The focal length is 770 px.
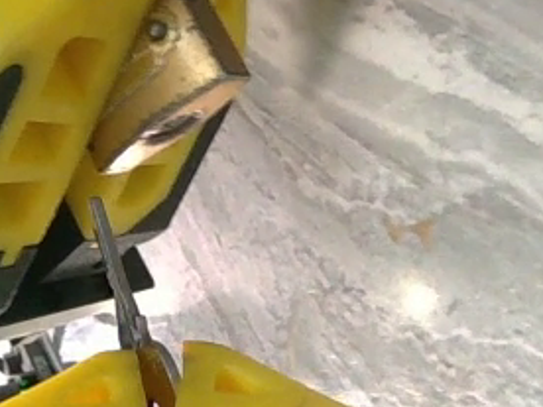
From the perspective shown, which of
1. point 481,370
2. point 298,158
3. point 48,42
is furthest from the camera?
point 298,158

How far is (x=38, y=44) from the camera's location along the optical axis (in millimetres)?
91

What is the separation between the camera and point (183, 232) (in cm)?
21.3

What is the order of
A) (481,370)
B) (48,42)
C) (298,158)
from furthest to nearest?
1. (298,158)
2. (481,370)
3. (48,42)

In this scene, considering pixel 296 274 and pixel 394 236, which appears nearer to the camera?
pixel 394 236

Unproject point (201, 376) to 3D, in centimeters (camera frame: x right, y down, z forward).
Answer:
(-0.8, 1.9, 8.6)

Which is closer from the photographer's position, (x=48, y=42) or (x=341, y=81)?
(x=48, y=42)

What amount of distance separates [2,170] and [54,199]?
13mm

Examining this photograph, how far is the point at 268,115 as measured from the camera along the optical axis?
0.522 ft

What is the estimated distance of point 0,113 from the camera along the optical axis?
0.306 ft

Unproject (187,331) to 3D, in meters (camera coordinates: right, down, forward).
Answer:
(-0.024, 0.036, 0.225)

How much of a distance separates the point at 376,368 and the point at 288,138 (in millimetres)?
45

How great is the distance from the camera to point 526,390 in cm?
11.1

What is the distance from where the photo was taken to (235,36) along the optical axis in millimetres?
125

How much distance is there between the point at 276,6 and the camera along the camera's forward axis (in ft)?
0.485

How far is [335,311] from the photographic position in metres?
0.150

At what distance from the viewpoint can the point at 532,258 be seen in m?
0.105

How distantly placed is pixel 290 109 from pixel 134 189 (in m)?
0.037

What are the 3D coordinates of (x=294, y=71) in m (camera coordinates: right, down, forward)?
(0.004, -0.025, 0.146)

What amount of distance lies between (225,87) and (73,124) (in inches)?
0.88

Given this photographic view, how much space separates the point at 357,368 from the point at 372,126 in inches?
1.80
